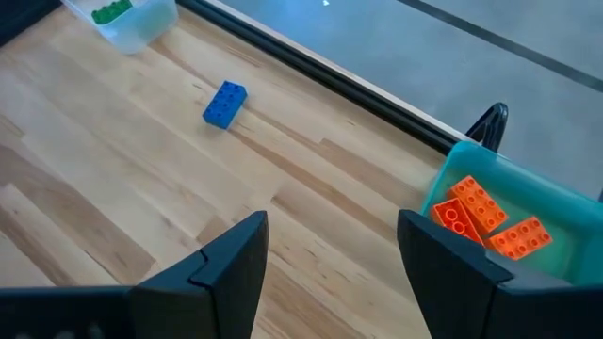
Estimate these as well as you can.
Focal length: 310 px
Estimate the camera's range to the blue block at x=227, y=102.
422 millimeters
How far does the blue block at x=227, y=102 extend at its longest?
67 millimeters
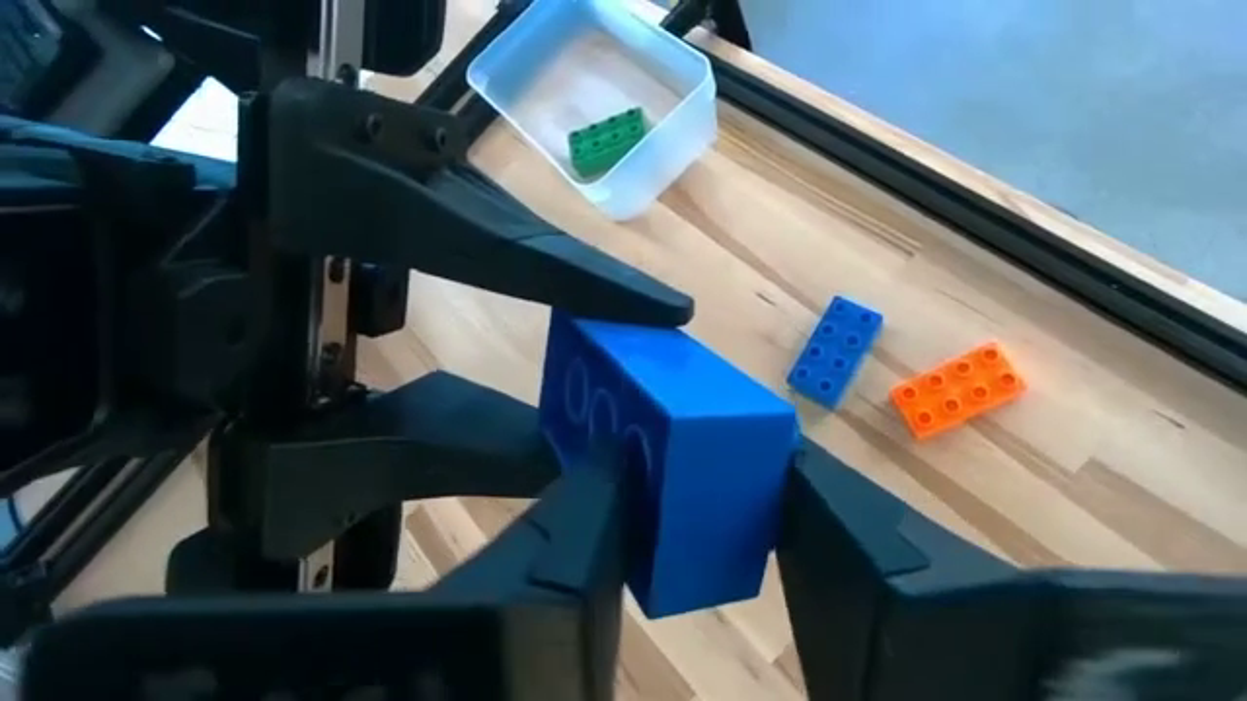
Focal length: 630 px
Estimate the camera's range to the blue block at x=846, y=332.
389 millimeters
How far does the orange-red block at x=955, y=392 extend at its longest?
65 millimeters
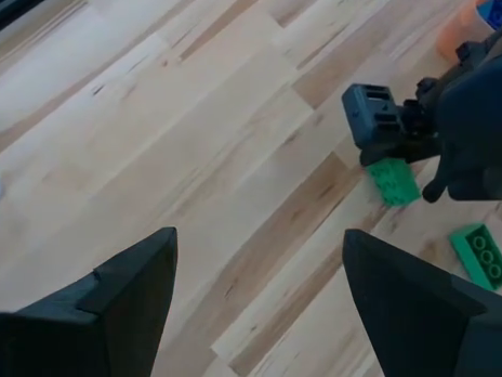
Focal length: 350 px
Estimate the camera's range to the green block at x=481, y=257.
366 millimeters
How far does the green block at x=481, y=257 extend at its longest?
71 millimeters
